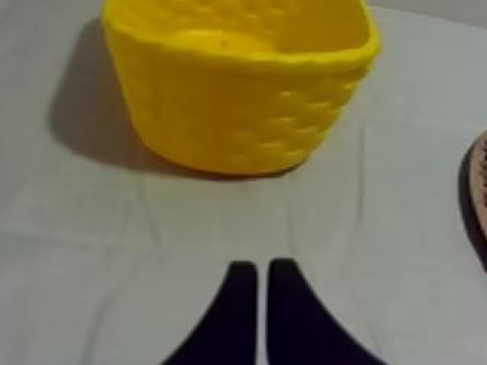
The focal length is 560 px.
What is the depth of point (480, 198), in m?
0.426
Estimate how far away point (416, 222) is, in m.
0.410
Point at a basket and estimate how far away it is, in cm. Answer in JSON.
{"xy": [251, 19], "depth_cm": 54.2}
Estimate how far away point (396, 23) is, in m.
0.672
